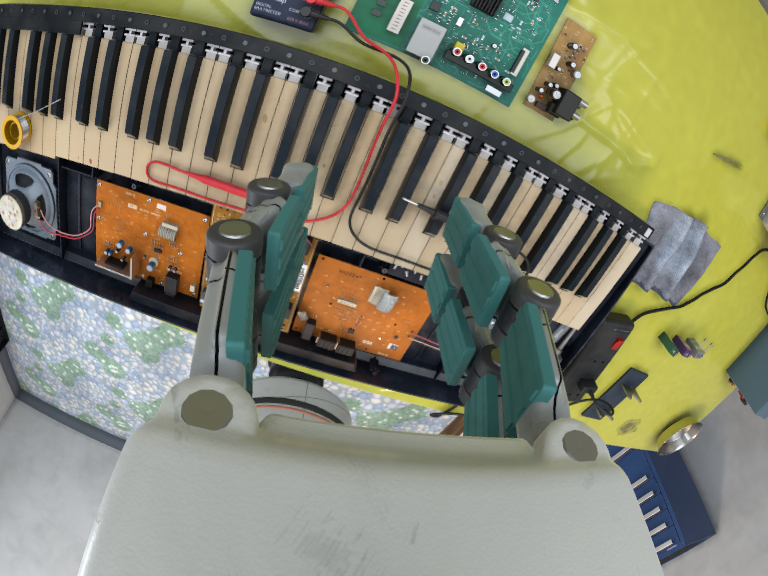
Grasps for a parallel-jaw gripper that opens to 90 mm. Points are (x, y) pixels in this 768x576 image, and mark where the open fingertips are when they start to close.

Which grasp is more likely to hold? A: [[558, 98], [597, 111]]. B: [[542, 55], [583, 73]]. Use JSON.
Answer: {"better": "B", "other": "finger_hits_object"}

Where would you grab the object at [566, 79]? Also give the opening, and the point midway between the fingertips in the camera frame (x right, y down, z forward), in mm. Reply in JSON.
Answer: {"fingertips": [[535, 71], [588, 113]], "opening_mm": 81, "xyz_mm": [193, -211, 345]}

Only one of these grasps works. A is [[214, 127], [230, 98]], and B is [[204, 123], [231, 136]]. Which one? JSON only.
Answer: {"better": "B", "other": "too_narrow"}

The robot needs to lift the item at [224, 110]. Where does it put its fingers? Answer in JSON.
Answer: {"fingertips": [[206, 109], [237, 116]]}

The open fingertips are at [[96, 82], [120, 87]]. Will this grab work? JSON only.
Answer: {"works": true}

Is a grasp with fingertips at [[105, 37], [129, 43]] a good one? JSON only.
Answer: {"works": false, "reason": "off_balance"}

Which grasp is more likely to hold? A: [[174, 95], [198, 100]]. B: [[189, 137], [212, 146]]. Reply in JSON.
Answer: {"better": "A", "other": "misses"}

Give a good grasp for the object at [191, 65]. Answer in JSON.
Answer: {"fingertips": [[172, 101], [198, 105]]}

